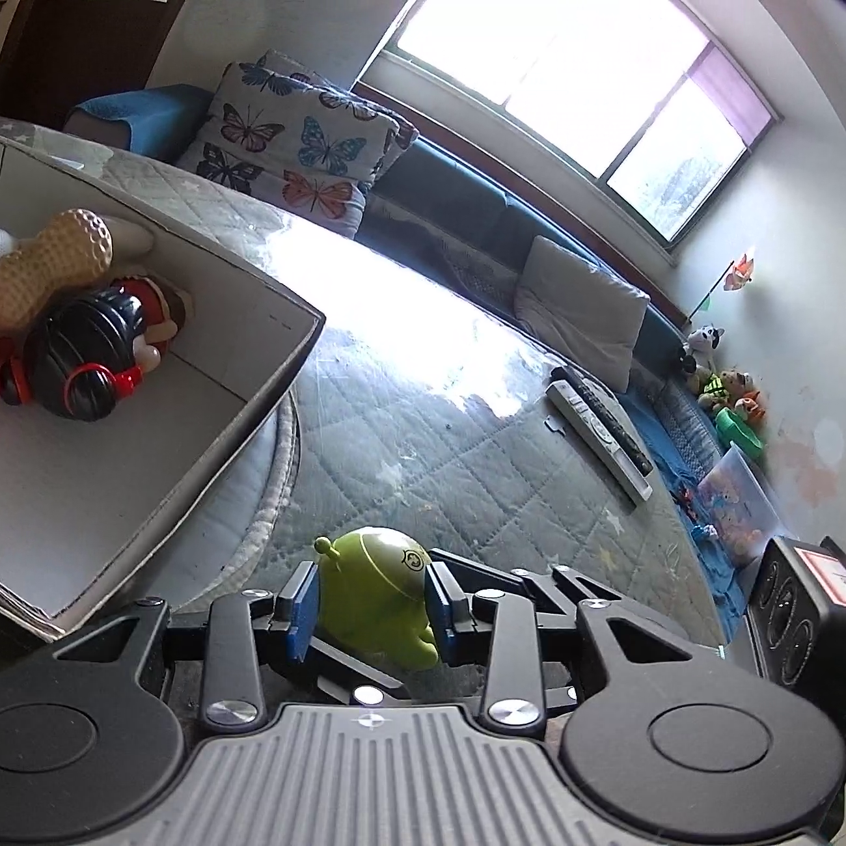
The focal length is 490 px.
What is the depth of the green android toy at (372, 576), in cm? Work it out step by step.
Actual size ≈ 4.6 cm
Edge pixels: (368, 527), (379, 653)
Size in the image = √((379 - 368)² + (653 - 527)²) = 126 px
Distance = focal length · actual size / size in the image = 490 · 4.6 / 126 = 17.9 cm
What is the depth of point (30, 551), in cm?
14.4
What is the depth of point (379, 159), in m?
1.33
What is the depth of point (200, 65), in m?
1.29
